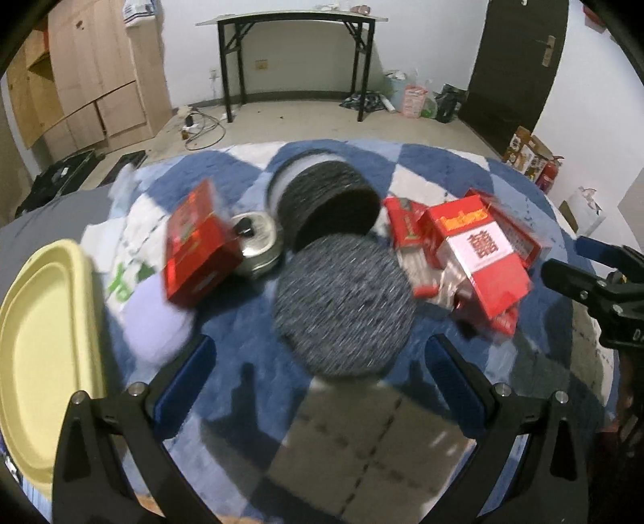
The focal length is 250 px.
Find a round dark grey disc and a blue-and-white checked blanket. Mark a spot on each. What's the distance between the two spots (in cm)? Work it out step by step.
Round dark grey disc: pixel (345, 299), depth ≈ 11.1 cm
Blue-and-white checked blanket: pixel (273, 443), depth ≈ 12.6 cm
Difference in the image plane ≈ 10.5 cm
Depth difference = 12.6 − 11.1 = 1.5 cm
Total distance = √(difference in the image plane² + depth difference²) = √(10.5² + 1.5²) = 10.6 cm
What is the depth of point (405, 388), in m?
0.143
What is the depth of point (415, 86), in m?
1.303
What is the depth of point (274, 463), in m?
0.119
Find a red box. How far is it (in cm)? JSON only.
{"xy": [463, 235], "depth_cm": 14.7}
